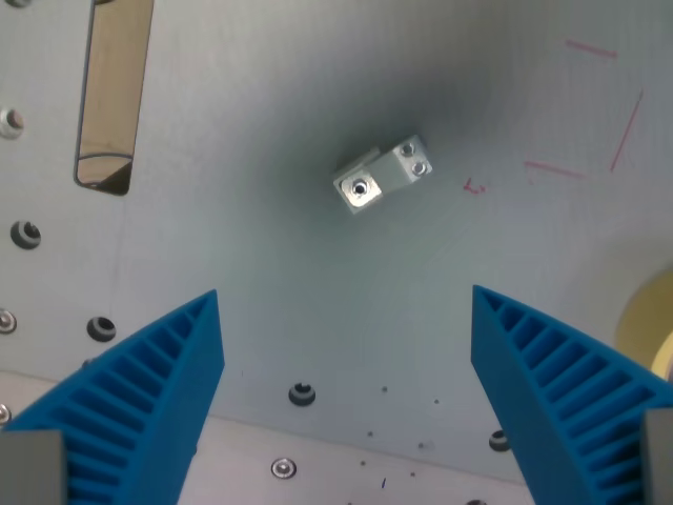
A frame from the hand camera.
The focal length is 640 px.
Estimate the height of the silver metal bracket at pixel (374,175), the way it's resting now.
3.1 centimeters

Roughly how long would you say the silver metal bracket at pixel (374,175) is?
5.3 centimeters

